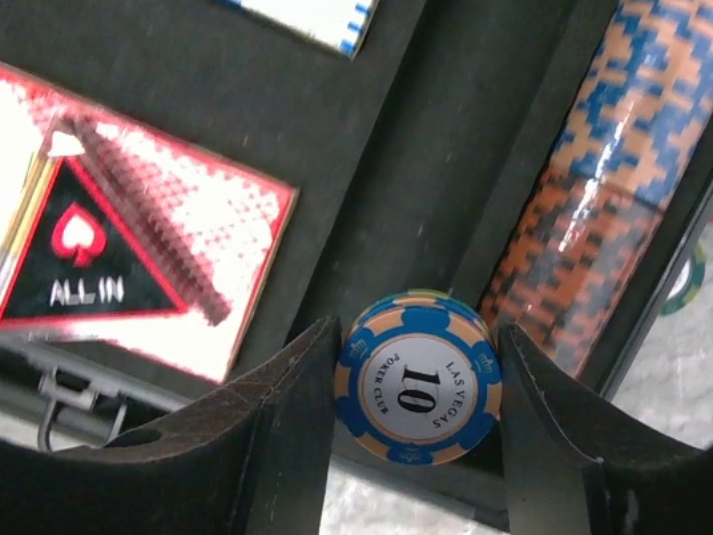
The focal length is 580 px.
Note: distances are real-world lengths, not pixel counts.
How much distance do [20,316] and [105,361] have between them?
0.091ft

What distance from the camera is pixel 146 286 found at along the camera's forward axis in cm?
17.5

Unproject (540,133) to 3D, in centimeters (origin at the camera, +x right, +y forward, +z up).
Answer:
(5.6, 16.8, 4.0)

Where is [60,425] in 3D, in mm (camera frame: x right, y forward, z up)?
(-113, 242, -61)

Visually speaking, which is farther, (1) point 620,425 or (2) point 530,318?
(2) point 530,318

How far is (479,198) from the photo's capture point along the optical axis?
0.19m

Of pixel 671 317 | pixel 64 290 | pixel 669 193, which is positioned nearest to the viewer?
pixel 669 193

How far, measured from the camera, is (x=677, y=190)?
0.549 feet

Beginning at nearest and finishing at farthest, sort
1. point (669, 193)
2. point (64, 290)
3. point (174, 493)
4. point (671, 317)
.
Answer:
point (174, 493), point (669, 193), point (64, 290), point (671, 317)

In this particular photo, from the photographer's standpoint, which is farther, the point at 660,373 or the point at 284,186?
the point at 660,373

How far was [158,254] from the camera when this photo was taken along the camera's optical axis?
0.17 m

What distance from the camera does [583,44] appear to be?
0.529ft

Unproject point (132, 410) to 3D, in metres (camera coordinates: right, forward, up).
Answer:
(-0.084, 0.235, -0.055)

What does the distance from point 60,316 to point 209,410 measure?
0.11m

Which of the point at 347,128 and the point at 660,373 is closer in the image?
the point at 347,128

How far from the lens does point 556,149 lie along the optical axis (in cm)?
16.7

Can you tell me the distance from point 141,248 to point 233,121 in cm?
4.5

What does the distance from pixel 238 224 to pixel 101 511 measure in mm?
128

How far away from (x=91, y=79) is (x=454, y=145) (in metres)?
0.11

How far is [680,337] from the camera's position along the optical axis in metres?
0.23

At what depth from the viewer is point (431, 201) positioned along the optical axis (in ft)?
0.65

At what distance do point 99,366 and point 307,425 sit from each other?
11.1 centimetres

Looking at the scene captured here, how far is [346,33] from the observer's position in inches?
6.31
